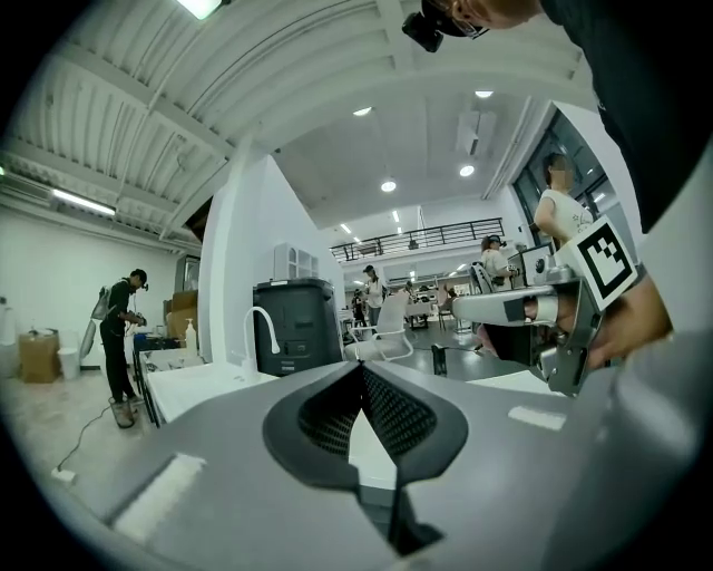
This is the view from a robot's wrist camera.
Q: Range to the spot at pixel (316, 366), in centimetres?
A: 103.1 cm
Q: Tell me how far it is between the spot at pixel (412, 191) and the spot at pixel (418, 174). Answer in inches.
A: 31.3 in
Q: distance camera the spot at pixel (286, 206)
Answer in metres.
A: 2.741 m
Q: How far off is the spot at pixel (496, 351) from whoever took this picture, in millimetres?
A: 143 mm
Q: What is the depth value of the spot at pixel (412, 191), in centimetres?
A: 602.6 cm
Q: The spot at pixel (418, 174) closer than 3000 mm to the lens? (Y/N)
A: N
